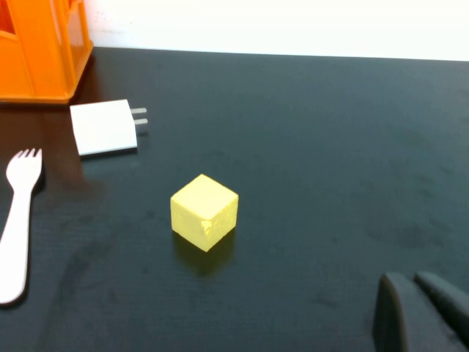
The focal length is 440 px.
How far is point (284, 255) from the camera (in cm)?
34.2
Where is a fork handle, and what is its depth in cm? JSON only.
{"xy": [15, 237], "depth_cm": 32.8}
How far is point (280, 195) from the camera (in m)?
0.39
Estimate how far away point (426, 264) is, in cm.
34.8
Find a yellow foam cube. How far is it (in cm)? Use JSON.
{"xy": [204, 207], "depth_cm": 32.3}
